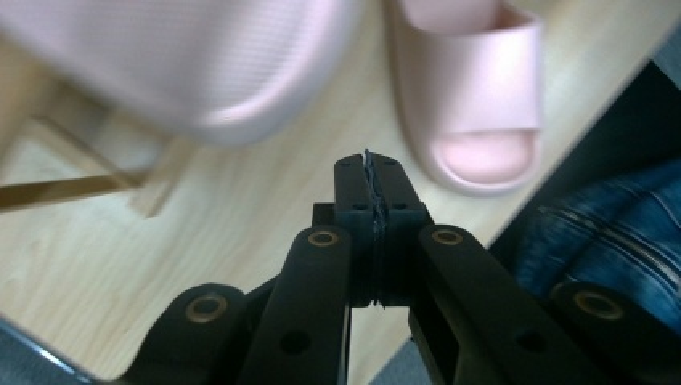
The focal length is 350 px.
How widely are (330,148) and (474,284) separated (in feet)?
0.874

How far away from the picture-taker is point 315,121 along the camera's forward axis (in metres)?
0.318

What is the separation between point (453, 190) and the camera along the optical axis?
303mm

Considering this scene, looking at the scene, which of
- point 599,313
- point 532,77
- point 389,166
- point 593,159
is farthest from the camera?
point 593,159

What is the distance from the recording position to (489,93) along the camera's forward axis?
0.254m

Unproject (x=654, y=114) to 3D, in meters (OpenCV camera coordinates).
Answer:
(0.341, -0.085, 0.376)

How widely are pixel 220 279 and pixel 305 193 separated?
121 mm

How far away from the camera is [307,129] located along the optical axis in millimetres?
319

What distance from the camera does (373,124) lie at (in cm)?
31.8

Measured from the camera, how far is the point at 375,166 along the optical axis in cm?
12.7

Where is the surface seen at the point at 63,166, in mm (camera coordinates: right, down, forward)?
(-260, -25, 325)

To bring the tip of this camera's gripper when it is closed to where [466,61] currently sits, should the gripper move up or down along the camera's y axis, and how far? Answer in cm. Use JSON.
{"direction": "up", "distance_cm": 8.9}

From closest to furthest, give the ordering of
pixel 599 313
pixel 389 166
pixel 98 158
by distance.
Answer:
pixel 599 313 < pixel 389 166 < pixel 98 158

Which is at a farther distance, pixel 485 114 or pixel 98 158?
pixel 98 158

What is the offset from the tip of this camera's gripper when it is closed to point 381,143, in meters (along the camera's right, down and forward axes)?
(0.033, -0.041, 0.213)

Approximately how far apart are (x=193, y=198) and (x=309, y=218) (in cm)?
11.1

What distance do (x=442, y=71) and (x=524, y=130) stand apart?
0.277 feet

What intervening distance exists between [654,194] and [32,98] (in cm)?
59.6

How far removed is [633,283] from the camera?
0.305m

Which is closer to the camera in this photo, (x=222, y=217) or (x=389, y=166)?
(x=389, y=166)

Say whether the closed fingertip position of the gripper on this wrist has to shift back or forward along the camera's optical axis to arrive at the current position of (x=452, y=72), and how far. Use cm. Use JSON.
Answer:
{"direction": "forward", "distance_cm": 14.8}

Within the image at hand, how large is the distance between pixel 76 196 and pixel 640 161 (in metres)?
0.549

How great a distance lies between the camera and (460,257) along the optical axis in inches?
2.84

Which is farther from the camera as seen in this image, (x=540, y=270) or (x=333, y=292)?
(x=540, y=270)

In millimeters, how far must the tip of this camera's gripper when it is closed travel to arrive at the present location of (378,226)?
23

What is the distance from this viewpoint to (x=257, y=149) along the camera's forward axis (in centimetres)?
32.2

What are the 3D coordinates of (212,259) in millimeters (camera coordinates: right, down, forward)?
(-124, 64, 338)
